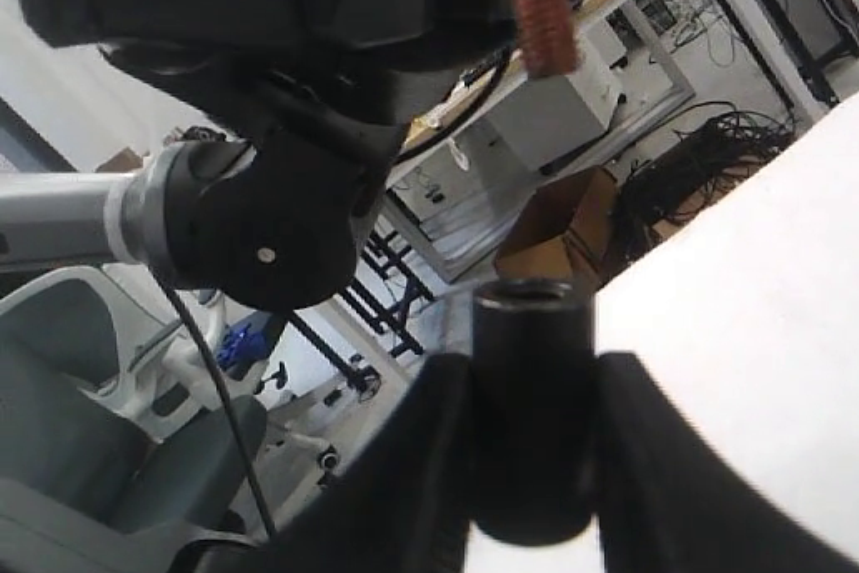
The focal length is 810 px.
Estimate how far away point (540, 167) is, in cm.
326.9
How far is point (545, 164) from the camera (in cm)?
325.1
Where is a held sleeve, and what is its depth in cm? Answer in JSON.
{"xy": [533, 422], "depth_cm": 10.5}
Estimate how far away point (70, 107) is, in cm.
433.2
